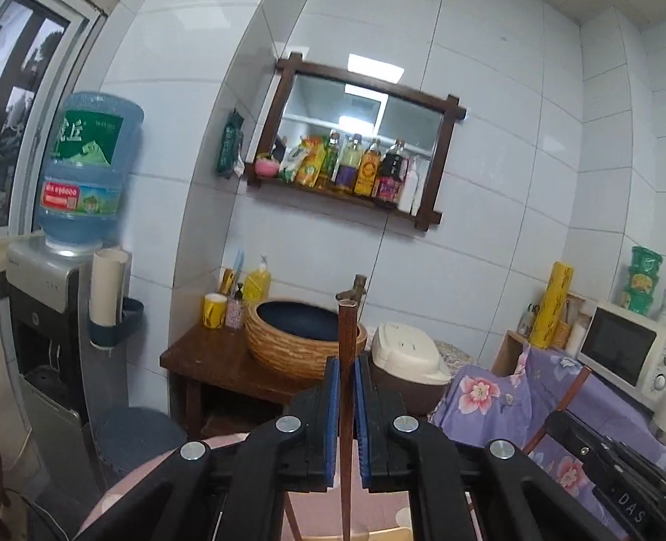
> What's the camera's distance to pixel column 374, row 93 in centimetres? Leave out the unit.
108
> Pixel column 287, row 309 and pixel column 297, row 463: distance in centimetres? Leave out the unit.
103
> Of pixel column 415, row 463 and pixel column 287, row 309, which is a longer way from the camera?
pixel column 287, row 309
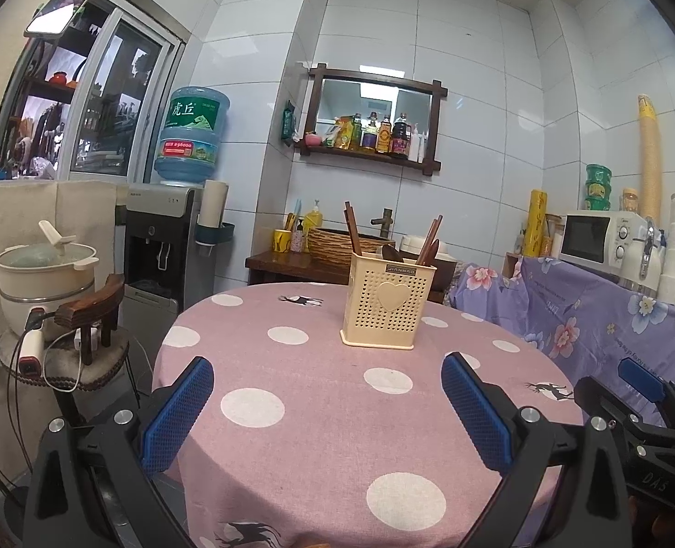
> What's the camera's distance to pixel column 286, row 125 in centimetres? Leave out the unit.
113
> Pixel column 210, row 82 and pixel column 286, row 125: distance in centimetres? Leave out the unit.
46
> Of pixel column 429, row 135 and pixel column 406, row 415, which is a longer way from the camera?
pixel column 429, row 135
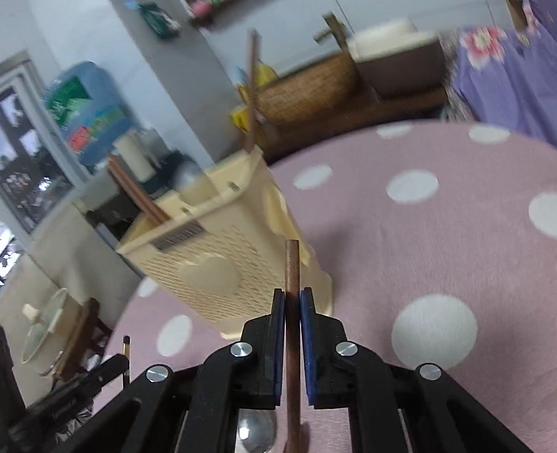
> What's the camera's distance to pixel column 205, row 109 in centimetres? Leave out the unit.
96
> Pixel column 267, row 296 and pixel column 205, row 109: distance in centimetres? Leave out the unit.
94
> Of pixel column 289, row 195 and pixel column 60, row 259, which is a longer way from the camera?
pixel column 60, row 259
